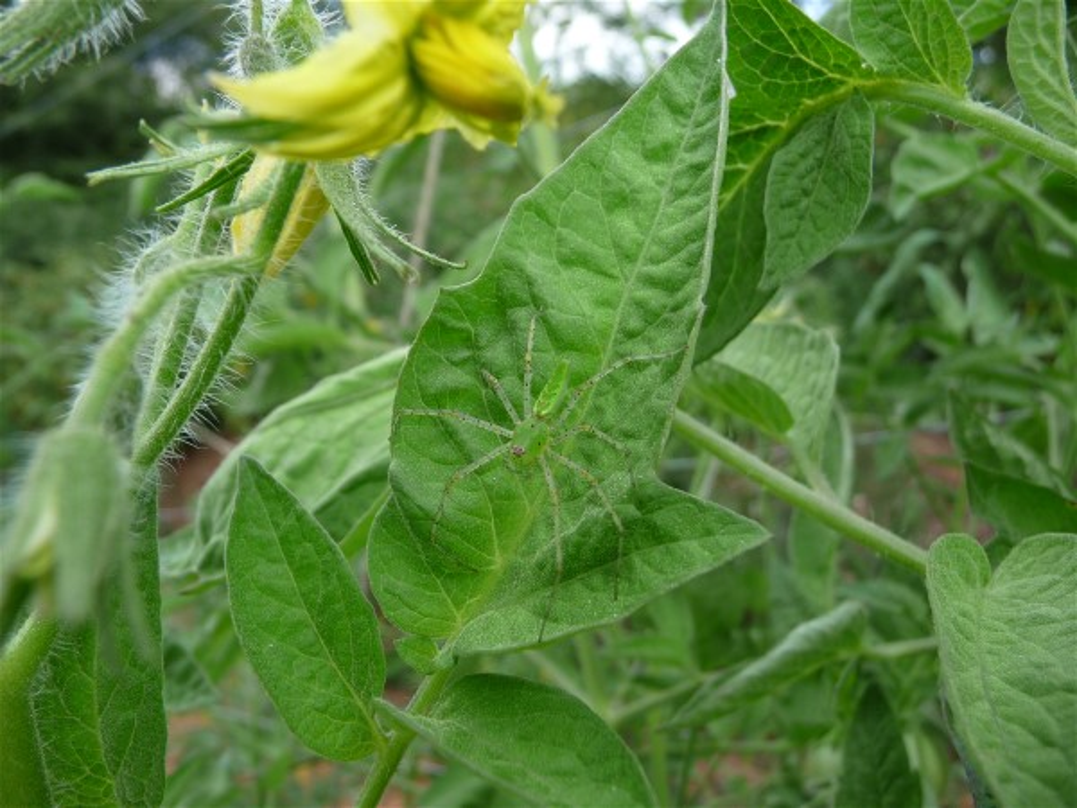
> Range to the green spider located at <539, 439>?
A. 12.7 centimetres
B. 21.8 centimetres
B
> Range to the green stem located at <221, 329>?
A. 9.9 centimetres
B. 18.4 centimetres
B
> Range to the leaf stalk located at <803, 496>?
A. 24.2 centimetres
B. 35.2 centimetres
A
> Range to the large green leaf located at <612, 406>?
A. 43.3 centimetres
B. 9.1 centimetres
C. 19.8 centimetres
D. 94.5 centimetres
C
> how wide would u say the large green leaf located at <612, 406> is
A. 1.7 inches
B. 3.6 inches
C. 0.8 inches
A
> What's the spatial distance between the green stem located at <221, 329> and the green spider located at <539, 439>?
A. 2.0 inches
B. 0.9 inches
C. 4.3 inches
A
